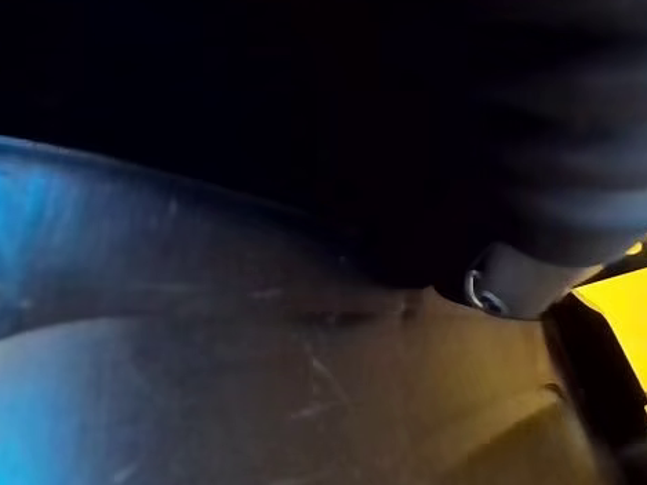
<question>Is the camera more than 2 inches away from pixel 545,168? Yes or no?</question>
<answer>Yes.</answer>
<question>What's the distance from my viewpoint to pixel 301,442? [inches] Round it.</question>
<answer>Approx. 4 inches.</answer>
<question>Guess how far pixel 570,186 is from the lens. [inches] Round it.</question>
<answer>Approx. 3 inches.</answer>
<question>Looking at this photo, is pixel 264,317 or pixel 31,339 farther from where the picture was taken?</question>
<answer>Pixel 264,317.</answer>
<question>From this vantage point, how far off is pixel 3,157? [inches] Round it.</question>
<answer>Approx. 4 inches.</answer>
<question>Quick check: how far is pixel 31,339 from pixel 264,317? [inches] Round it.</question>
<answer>Approx. 2 inches.</answer>
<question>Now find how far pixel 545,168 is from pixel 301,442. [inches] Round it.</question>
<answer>Approx. 3 inches.</answer>
